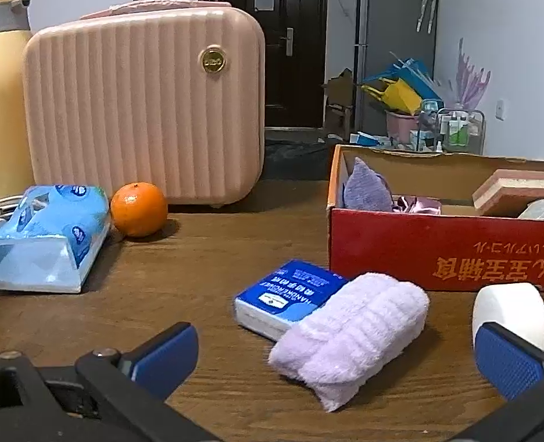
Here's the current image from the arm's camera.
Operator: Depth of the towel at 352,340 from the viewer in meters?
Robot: Approximately 0.237 meters.
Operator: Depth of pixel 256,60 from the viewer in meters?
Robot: Approximately 0.460 meters.
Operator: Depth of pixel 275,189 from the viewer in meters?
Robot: Approximately 0.602 meters.
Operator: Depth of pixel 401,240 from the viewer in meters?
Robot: Approximately 0.330 meters.
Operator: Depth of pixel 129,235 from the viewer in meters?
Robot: Approximately 0.452 meters.
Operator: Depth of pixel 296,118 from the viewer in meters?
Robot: Approximately 4.818 meters.
